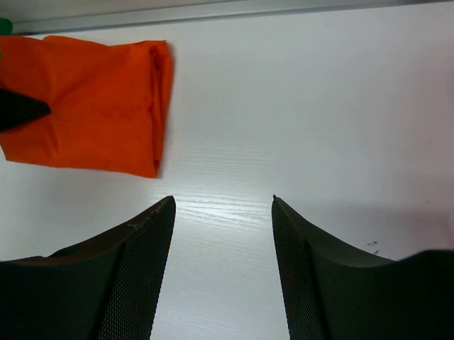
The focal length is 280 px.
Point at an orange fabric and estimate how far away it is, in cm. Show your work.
Location: (106, 93)
Edge pixels: (81, 167), (87, 41)
Size in pixels = √((87 - 81)² + (167 - 41)²) = 126 px
True size ≈ 17.1 cm
Depth = focal length · true size / size in pixels = 280 · 17.1 / 126 = 38.0 cm
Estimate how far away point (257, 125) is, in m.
0.36
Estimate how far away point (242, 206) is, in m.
0.35
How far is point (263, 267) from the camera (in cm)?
33.4
